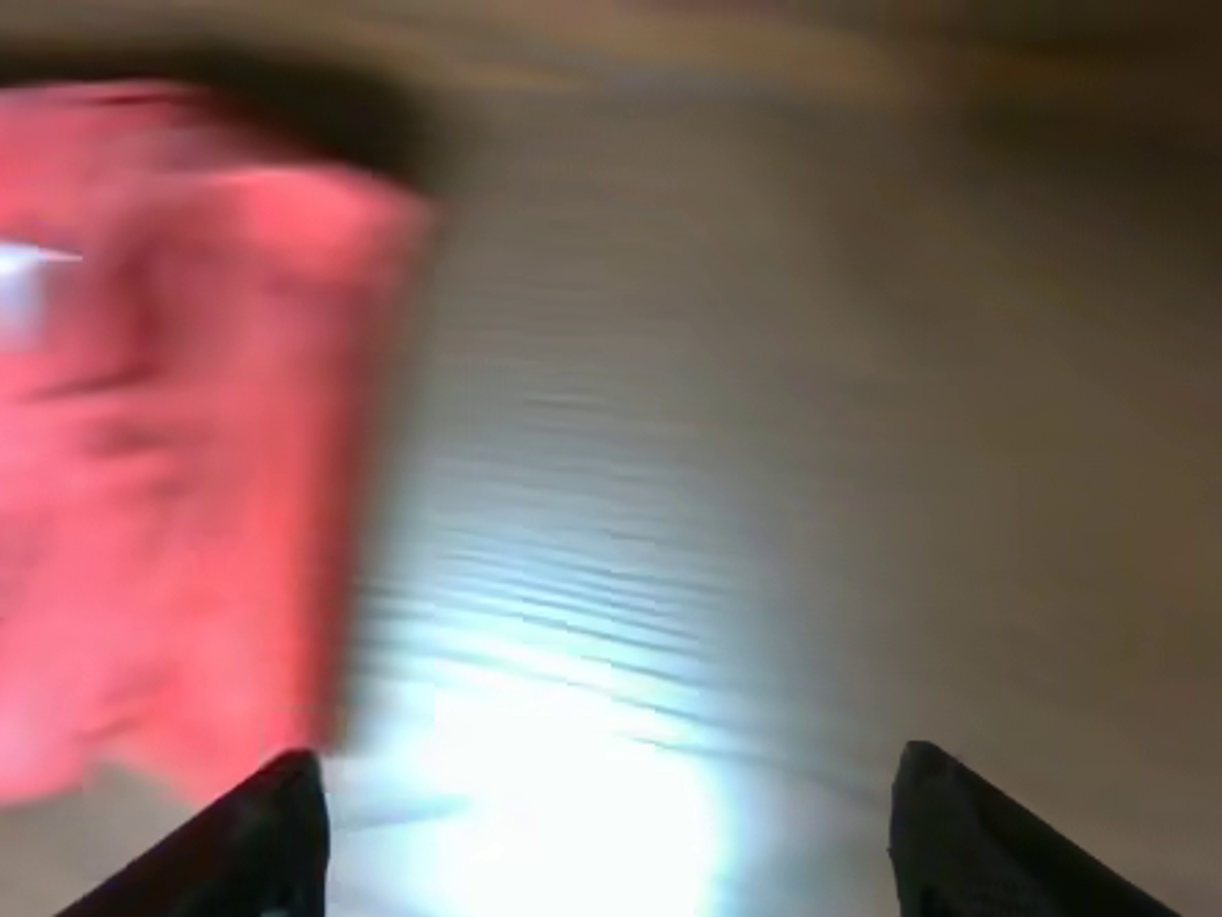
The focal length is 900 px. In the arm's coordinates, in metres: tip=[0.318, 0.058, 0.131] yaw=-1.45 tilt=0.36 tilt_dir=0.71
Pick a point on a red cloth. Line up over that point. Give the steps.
Red cloth: pixel (56, 524)
Where the gripper would land: (717, 554)
Gap right in the picture ≈ -0.169 m
Gap up in the picture ≈ 0.006 m
Picture right, in the arm's axes = (cos(yaw), sin(yaw)) = (cos(-1.45), sin(-1.45)) = (0.121, -0.993)
Picture up, in the arm's axes = (-sin(yaw), cos(yaw)) = (0.993, 0.121)
Move = gap right · picture right + gap up · picture up = -0.169 · (0.121, -0.993) + 0.006 · (0.993, 0.121) = (-0.014, 0.169) m
Target = tip + move = (0.318, 0.058) + (-0.014, 0.169) = (0.304, 0.227) m
Length of the move = √((-0.014)² + 0.169²) = 0.170 m
Lined up before the move (within 0.02 m)? 0.170 ≥ 0.02, so no
